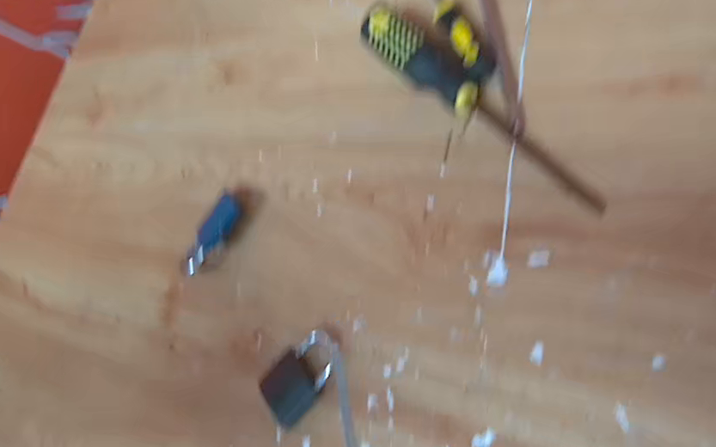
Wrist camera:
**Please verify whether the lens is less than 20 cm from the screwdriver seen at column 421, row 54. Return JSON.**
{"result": false}

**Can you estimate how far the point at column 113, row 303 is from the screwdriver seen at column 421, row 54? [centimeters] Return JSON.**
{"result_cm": 30.0}

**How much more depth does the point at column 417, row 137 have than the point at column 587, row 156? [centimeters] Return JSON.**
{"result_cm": 6.5}

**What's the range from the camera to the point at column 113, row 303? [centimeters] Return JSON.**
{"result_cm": 45.9}

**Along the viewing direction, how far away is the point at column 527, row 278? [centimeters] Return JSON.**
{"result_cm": 27.9}

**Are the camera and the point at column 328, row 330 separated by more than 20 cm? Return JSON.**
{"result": true}

